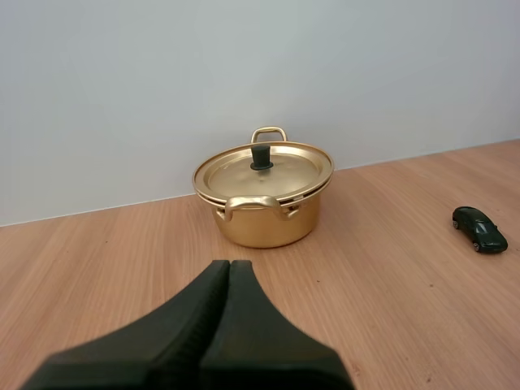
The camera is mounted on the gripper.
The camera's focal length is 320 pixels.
(1) In terms of real-world dimensions, which object is larger, the car or the round gold metal pot @ (266,206)?
Solution: The round gold metal pot
(2) in this photo, which way does the car have to slide to end up at the lid: right or left?
Solution: Left
(3) To reach the round gold metal pot @ (266,206), does the car need to go left or right, judging by the image?
Solution: Left
